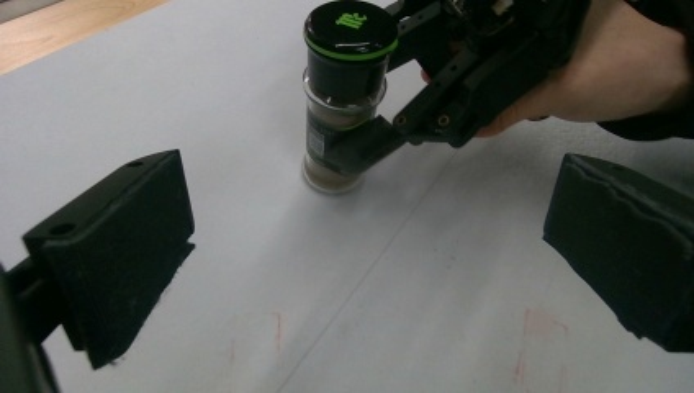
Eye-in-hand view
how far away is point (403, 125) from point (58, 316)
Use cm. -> 14.6
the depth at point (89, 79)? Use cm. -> 26.7
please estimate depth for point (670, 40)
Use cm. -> 17.2
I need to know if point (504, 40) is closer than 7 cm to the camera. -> No
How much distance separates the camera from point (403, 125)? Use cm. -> 17.1
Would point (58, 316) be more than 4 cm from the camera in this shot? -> Yes
